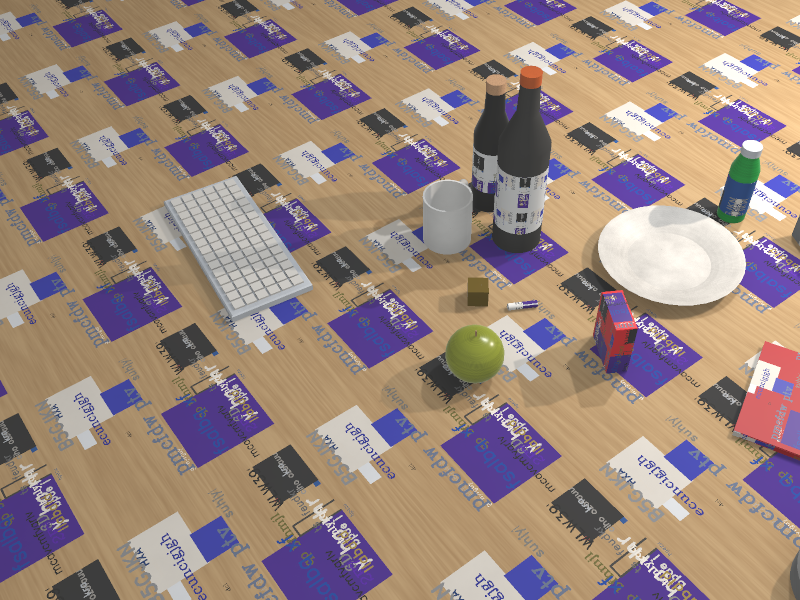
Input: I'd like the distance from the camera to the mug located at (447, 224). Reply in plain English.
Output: Looks like 1.36 m.
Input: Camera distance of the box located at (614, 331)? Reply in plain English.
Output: About 1.17 m from the camera.
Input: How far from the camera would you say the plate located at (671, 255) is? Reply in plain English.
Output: Close to 1.38 m.
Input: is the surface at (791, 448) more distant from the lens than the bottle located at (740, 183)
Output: No.
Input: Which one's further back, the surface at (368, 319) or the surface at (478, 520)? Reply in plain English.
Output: The more distant is the surface at (368, 319).
